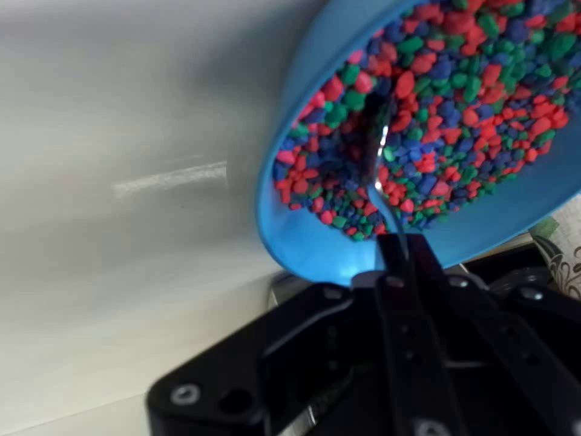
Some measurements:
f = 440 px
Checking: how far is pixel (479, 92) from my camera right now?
About 17.9 cm.
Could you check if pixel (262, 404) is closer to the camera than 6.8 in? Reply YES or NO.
YES.
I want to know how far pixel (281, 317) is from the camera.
About 10.9 cm.
